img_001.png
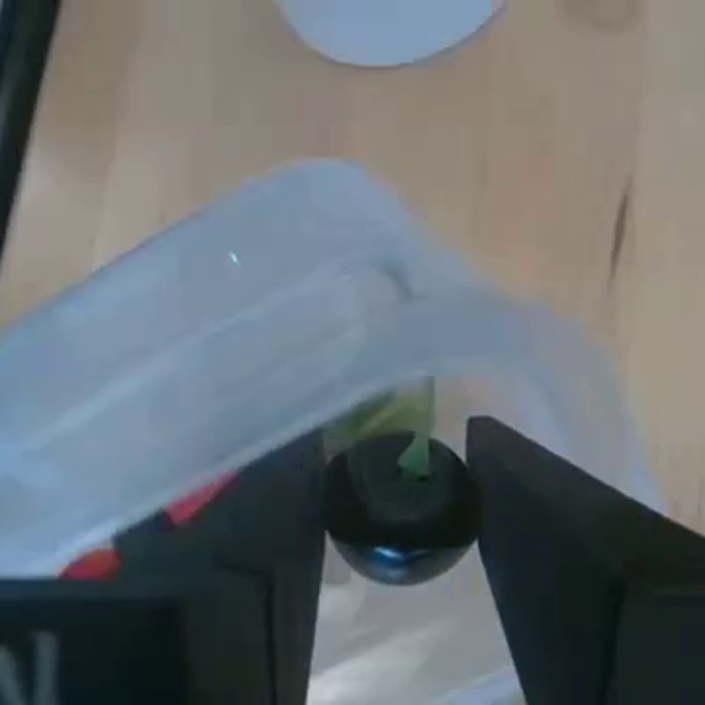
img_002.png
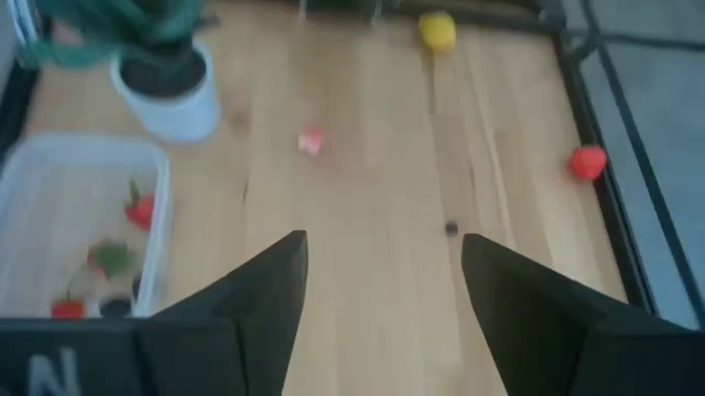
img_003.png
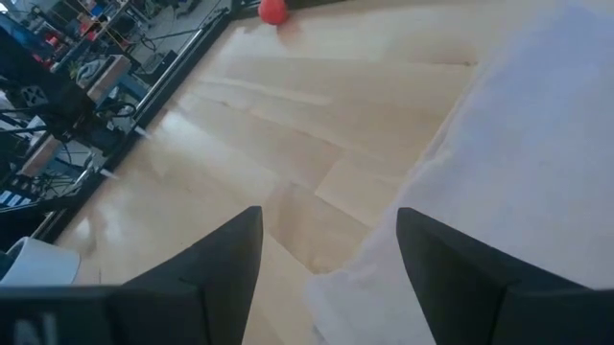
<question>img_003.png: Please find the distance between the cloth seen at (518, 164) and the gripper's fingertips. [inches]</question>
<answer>4.5</answer>
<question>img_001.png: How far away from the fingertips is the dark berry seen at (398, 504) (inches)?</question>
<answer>0.7</answer>
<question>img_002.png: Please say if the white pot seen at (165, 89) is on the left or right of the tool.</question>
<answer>left</answer>
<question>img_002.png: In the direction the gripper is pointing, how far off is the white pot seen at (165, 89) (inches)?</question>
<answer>10.1</answer>
